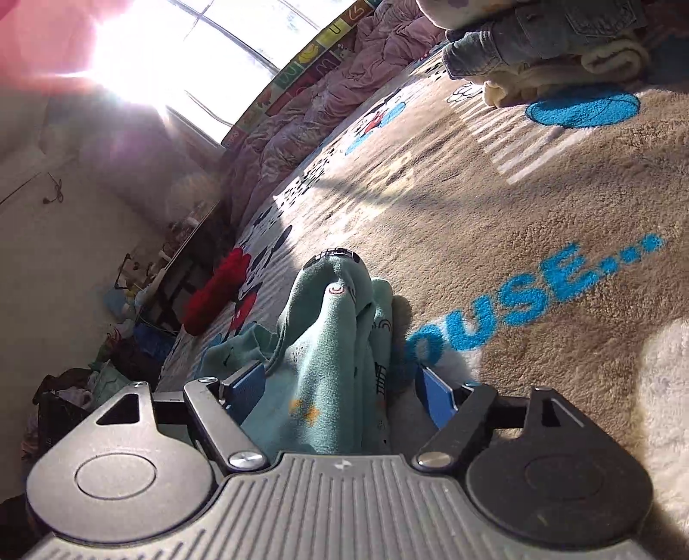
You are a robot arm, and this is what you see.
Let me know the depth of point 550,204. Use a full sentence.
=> The depth of point 550,204 is 0.14 m.
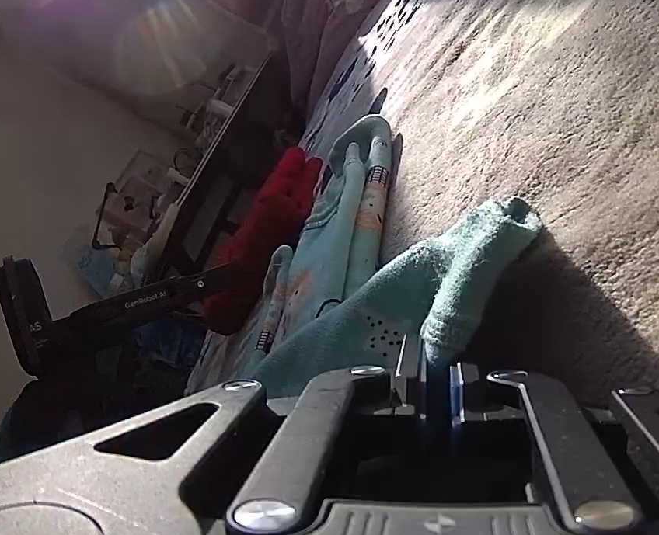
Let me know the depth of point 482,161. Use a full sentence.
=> The depth of point 482,161 is 0.22 m.
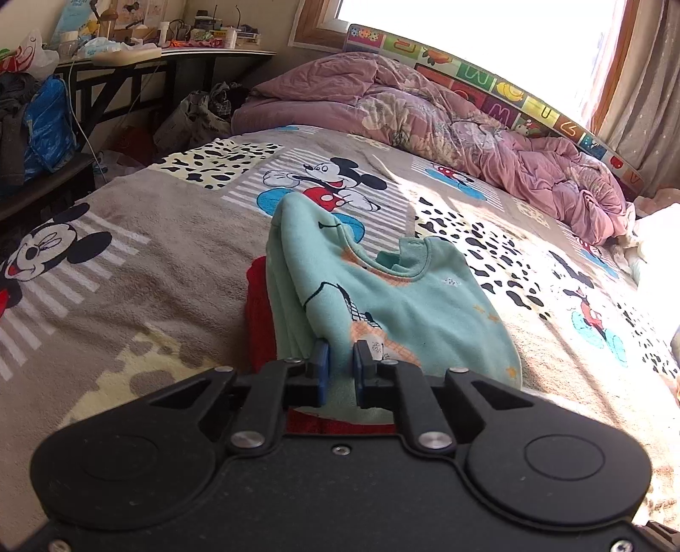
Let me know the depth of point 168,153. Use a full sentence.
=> The depth of point 168,153 is 1.21 m.
